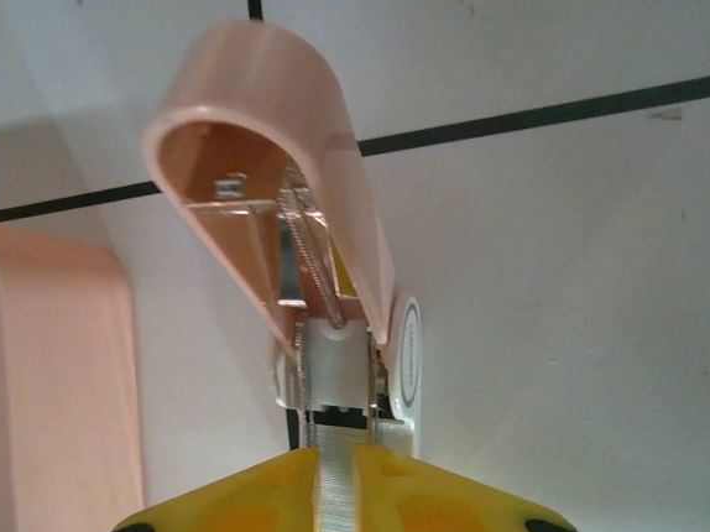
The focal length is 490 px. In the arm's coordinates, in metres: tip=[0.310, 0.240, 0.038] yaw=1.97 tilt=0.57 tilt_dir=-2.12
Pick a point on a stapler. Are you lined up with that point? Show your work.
Stapler: at (338, 363)
Spot straight below the gripper: (349, 458)
Error right in the image ≈ 0.000 m
Error up in the image ≈ 0.021 m
Image right, in the arm's axes = (cos(yaw), sin(yaw)) = (cos(1.97), sin(1.97)) = (-0.389, 0.921)
Image up, in the arm's axes = (-sin(yaw), cos(yaw)) = (-0.921, -0.389)
Move = error right × image right + error up × image up = 0.000 × (-0.389, 0.921) + 0.021 × (-0.921, -0.389) = (-0.019, -0.008) m
New position = tip + move = (0.310, 0.240) + (-0.019, -0.008) = (0.291, 0.232) m
Length of the move = √((-0.019)² + (-0.008)²) = 0.021 m
Lined up (within 0.02 m)? 0.021 ≥ 0.02, so no
